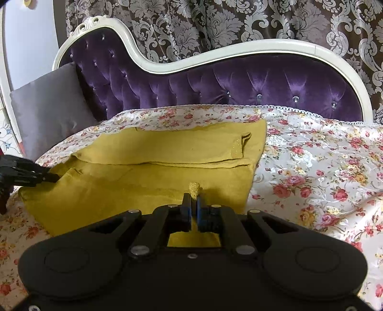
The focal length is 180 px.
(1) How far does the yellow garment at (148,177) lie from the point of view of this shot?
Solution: 269 mm.
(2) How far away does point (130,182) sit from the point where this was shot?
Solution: 264 mm.
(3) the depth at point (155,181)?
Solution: 256 mm.
